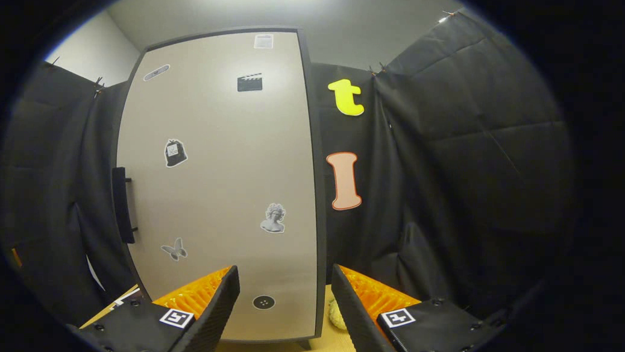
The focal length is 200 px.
Check which of the surface at x=328, y=247 and the surface at x=267, y=310 is farther from the camera. The surface at x=328, y=247
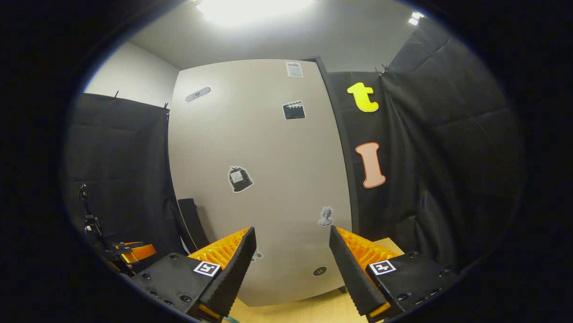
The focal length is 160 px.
Check which of the surface at x=358, y=63 and the surface at x=211, y=128 is farther from the camera. The surface at x=358, y=63
